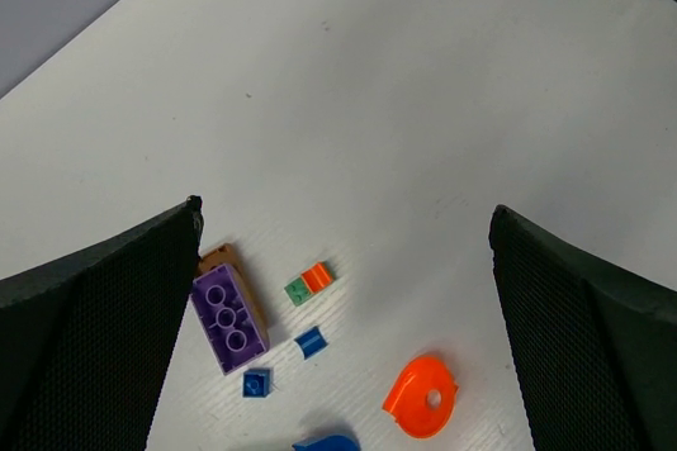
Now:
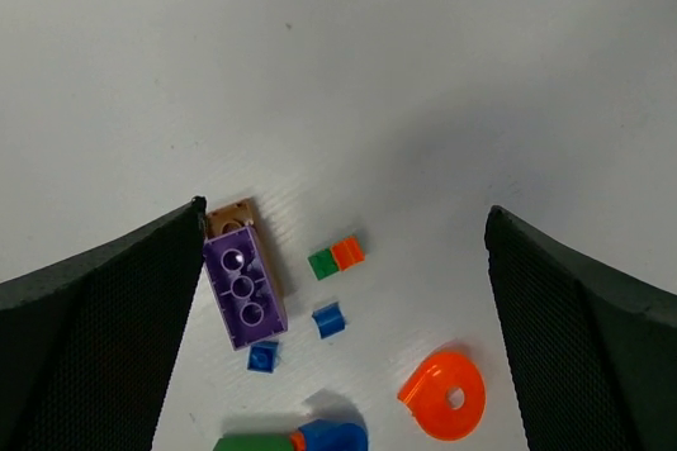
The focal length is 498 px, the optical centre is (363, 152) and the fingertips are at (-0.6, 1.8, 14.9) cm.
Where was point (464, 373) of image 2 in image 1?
[438, 375]
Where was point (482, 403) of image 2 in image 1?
[453, 399]
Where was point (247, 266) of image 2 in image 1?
[231, 300]
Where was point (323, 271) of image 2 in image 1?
[299, 298]
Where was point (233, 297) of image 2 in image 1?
[219, 328]
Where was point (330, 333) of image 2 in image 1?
[312, 353]
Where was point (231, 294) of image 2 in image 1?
[217, 325]
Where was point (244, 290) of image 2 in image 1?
[227, 320]
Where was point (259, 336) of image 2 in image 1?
[244, 359]
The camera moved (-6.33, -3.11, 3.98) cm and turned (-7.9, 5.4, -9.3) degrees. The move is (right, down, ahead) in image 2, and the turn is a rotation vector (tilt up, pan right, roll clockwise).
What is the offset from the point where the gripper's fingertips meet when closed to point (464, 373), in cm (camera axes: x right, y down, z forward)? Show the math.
Match in image 1: (438, 375)
Lens distortion: small
Without the rotation = (438, 375) rotated by (7.9, -5.4, 9.3) degrees = (359, 301)
Shift in x = 359 - 464 = -105 px
Pixels from centre = 359 - 363 = -4 px
Depth = (focal length × move right - pixels from centre × move ahead) / shift = (498 × (-6.33) - (-4) × 3.98) / (-105) = (-3152.34 - (-15.92)) / (-105) = -3136.42 / (-105) = 29.9 cm
Right of the camera = (x - centre x) × depth / focal length = (464 - 363) × 29.9 / 498 = 6.1 cm
Down from the camera = (y - centre y) × depth / focal length = (373 - 152) × 29.9 / 498 = 13.3 cm
From the fingertips = (right, down, depth) - fingertips = (6.1, 13.3, 29.9) - (-0.6, 1.8, 14.9) = (6.7, 11.5, 15.0) cm
Between the fingers? no
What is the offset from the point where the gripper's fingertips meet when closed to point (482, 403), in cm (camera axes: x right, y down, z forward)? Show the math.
Match in image 1: (453, 399)
Lens distortion: small
Without the rotation = (453, 399) rotated by (7.9, -5.4, 9.3) degrees = (369, 324)
Shift in x = 369 - 482 = -113 px
Pixels from centre = 369 - 363 = 6 px
Depth = (focal length × move right - pixels from centre × move ahead) / shift = (498 × (-6.33) - 6 × 3.98) / (-113) = (-3152.34 - 23.88) / (-113) = -3176.22 / (-113) = 28.1 cm
Right of the camera ≈ 6.8 cm
Down from the camera ≈ 14.3 cm
From the fingertips = (right, down, depth) - fingertips = (6.8, 14.3, 28.1) - (-0.6, 1.8, 14.9) = (7.4, 12.5, 13.2) cm
Between the fingers? no
